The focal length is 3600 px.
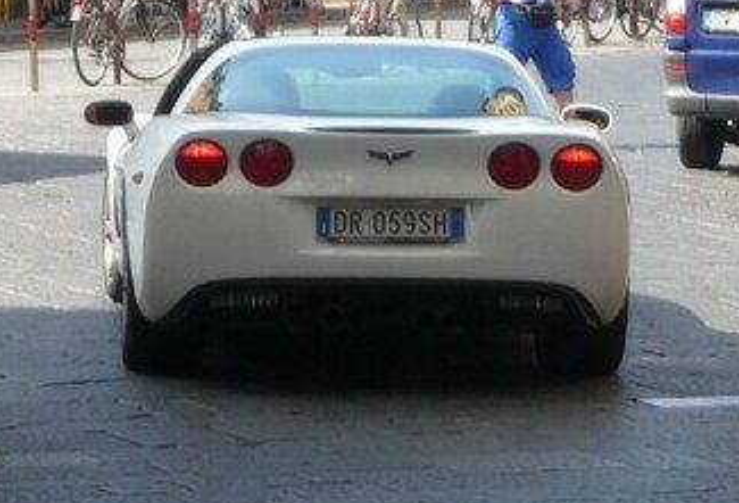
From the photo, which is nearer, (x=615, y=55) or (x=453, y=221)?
(x=453, y=221)

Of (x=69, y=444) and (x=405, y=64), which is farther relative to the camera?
(x=405, y=64)

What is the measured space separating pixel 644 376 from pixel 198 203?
5.47 ft

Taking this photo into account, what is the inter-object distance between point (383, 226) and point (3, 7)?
26783 mm

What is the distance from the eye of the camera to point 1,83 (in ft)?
92.2

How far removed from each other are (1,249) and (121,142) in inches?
102

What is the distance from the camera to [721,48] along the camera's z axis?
19.6 meters

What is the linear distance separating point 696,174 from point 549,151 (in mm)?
8896

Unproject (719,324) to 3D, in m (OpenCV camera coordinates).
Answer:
(1.28, 0.27, 13.22)

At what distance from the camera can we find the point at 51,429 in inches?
411

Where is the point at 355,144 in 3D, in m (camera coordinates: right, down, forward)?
(-0.04, -0.33, 11.14)

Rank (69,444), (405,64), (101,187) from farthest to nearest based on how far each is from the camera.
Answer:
(101,187), (405,64), (69,444)

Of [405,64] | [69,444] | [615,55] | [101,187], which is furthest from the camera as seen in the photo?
[615,55]

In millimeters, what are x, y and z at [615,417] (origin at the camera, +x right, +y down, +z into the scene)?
(735, 496, 10789)

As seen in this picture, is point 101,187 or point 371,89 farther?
point 101,187

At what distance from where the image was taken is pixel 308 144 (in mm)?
11128

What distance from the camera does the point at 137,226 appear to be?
37.5ft

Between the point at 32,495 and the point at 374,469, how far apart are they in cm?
97

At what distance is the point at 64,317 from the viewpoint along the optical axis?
13147 mm

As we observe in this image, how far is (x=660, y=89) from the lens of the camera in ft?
91.5

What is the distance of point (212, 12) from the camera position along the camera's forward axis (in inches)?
1196

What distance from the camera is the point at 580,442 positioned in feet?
33.6

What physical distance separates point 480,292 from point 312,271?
20.9 inches
